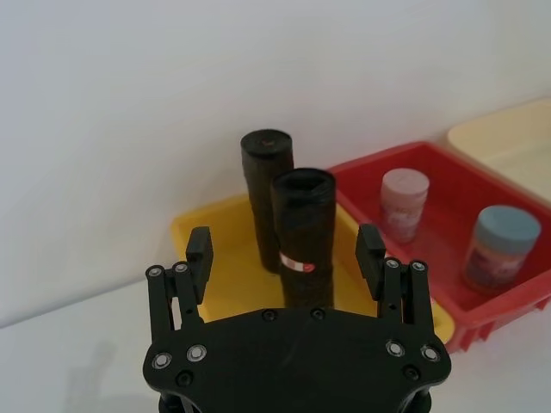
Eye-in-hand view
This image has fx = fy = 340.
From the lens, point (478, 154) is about 52.2 cm away.
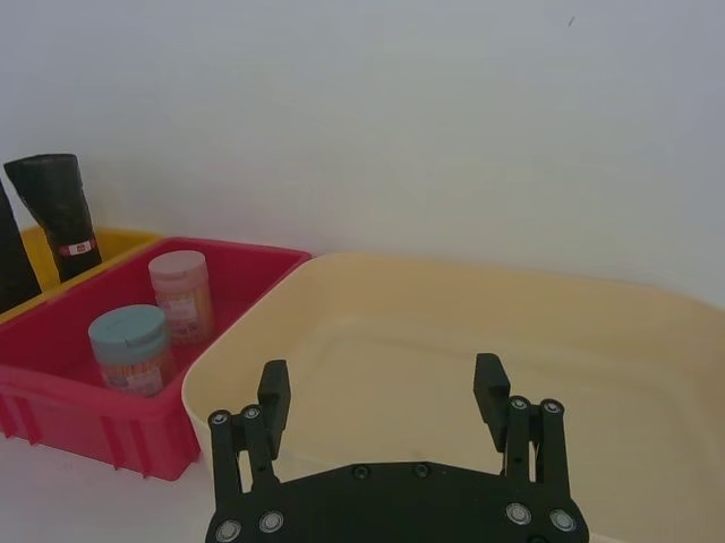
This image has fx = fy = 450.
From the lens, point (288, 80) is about 39.9 cm away.
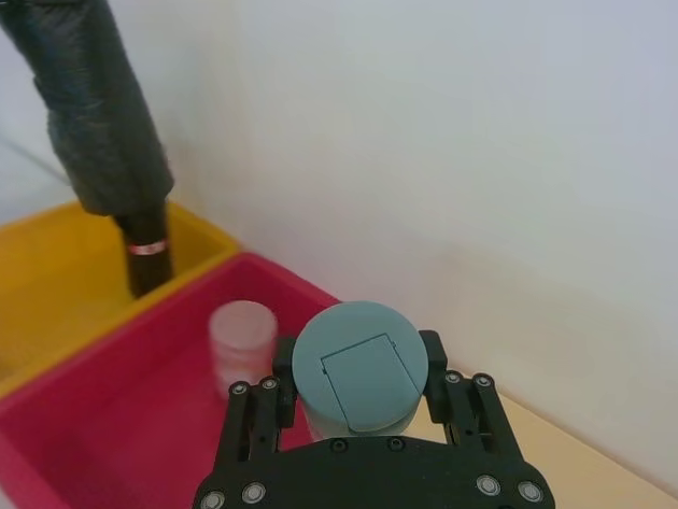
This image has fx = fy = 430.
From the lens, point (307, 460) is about 10.8 cm away.
